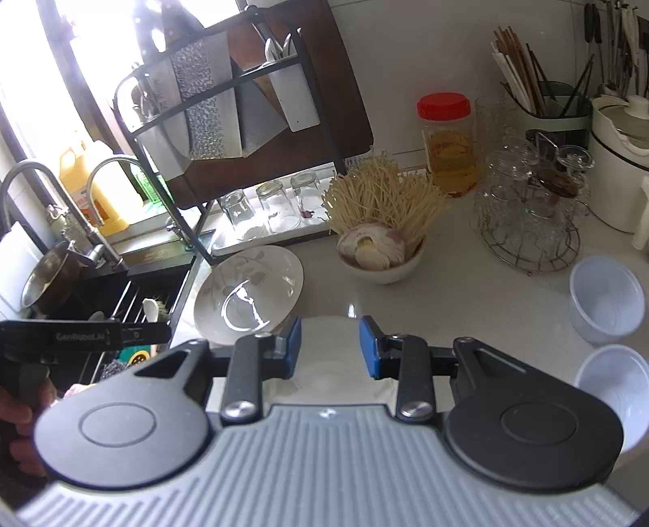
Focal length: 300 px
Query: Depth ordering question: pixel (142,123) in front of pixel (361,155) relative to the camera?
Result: Yes
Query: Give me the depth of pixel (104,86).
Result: About 54.5 cm
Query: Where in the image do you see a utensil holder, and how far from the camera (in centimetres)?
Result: (548,101), 37.9 cm
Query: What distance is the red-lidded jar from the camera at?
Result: About 44.7 cm
